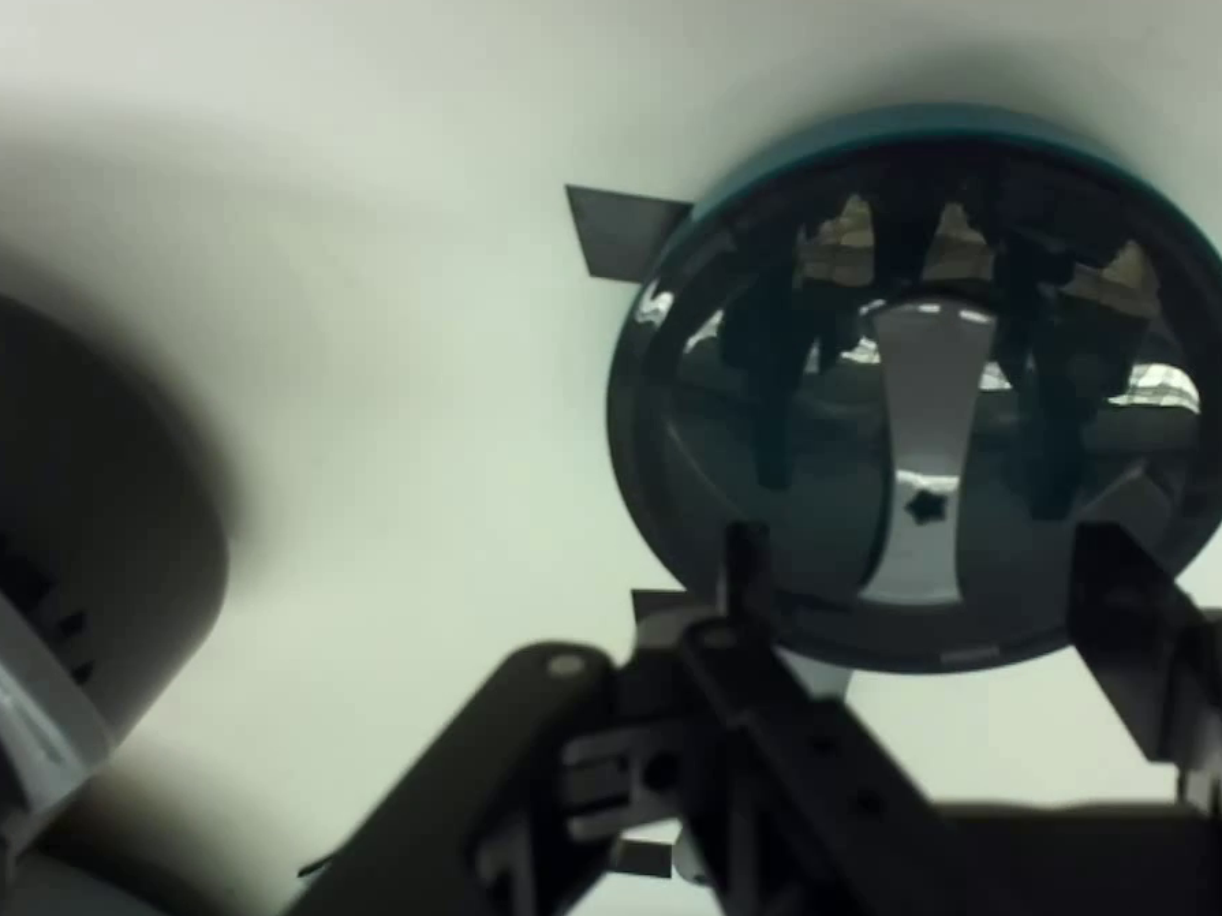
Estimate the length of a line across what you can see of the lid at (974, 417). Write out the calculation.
Physical size: about 11.1 cm
Edges: (669, 238), (1201, 551)
Apparent size = sqrt((1201 - 669)^2 + (551 - 238)^2) = 617 px
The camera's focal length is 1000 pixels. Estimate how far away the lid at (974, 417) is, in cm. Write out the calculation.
Distance from the camera = focal length * physical size / apparent size = 1000 * 11.1 / 617 = 18.0 cm
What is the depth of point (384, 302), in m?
0.207
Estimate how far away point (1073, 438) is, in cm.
17.2
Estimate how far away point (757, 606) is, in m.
0.135
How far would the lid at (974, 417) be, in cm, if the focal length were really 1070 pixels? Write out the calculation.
Distance from the camera = focal length * physical size / apparent size = 1070 * 11.1 / 617 = 19.2 cm
